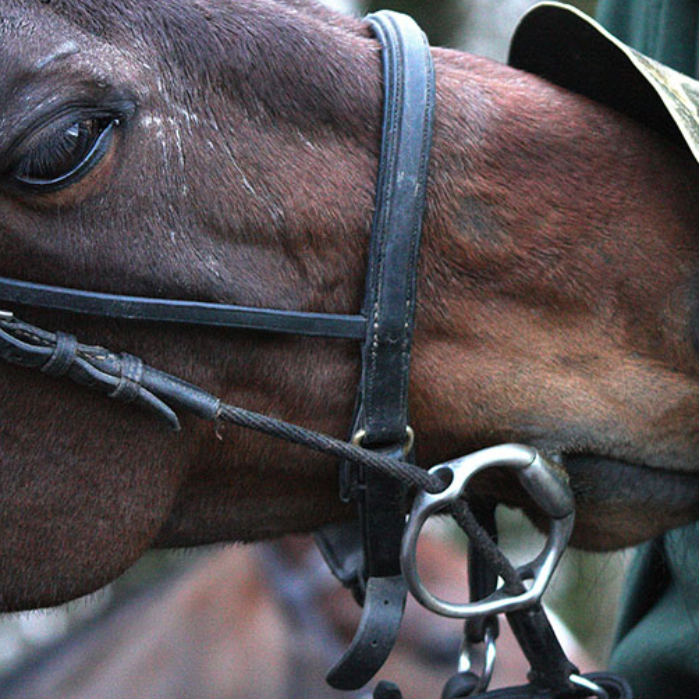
**What does the metal ring @ <536, 489> measure across (centimetres)?**
8.6 centimeters

**what depth is the bridle strap @ <386, 340> at
(in centimetres)**
81.5 centimeters

